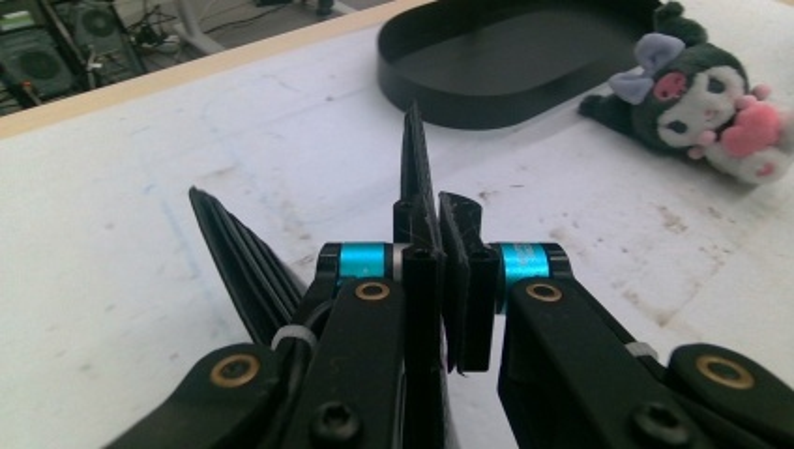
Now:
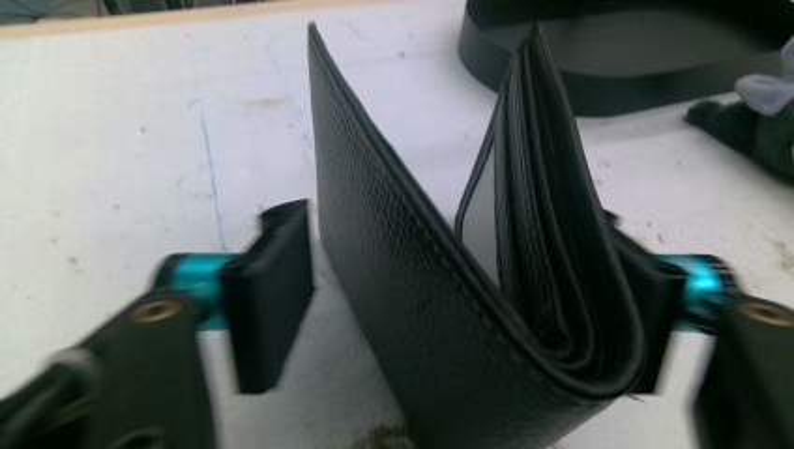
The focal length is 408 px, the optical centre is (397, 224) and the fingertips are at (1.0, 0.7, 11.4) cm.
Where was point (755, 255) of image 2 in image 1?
[646, 221]
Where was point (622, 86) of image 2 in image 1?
[522, 96]
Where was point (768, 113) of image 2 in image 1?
[635, 102]
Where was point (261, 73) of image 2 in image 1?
[205, 145]
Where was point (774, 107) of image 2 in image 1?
[638, 97]
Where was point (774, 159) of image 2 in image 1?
[648, 138]
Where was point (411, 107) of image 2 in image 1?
[350, 150]
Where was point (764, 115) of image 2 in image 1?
[633, 104]
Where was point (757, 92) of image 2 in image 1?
[624, 87]
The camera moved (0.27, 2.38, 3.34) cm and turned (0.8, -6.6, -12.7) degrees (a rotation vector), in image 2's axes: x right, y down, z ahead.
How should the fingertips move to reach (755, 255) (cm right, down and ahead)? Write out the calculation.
In image 1: (646, 221)
Lens distortion: small
Corrected for the turn = (646, 221) rotated by (-0.8, 6.6, 12.7) degrees = (709, 292)
Parallax in x = 709 - 755 = -46 px
Pixels from centre = 709 - 397 = 312 px
Depth = (focal length · move right - pixels from centre · move ahead) / parallax = (408 · 0.27 - 312 · 3.34) / (-46) = (110.16 - 1042.08) / (-46) = -931.92 / (-46) = 20.3 cm
Right of the camera ≈ 18.1 cm
Down from the camera ≈ 1.5 cm
From the fingertips = (right, down, depth) - fingertips = (18.1, 1.5, 20.3) - (1.0, 0.7, 11.4) = (17.1, 0.8, 8.9) cm
Between the fingers? no
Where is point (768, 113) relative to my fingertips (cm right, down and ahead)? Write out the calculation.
In image 1: (635, 102)
Lens distortion: small
Corrected for the turn = (635, 102) rotated by (-0.8, 6.6, 12.7) degrees = (725, 163)
Parallax in y = 163 - 113 = 50 px
Pixels from centre = 163 - 224 = -61 px
Depth = (focal length · move down - pixels from centre · move ahead) / parallax = (408 · 2.38 - (-61) · 3.34) / 50 = (971.04 - (-203.74)) / 50 = 1174.78 / 50 = 23.5 cm
Right of the camera ≈ 21.6 cm
Down from the camera ≈ -6.5 cm
From the fingertips = (right, down, depth) - fingertips = (21.6, -6.5, 23.5) - (1.0, 0.7, 11.4) = (20.6, -7.2, 12.1) cm
Between the fingers? no
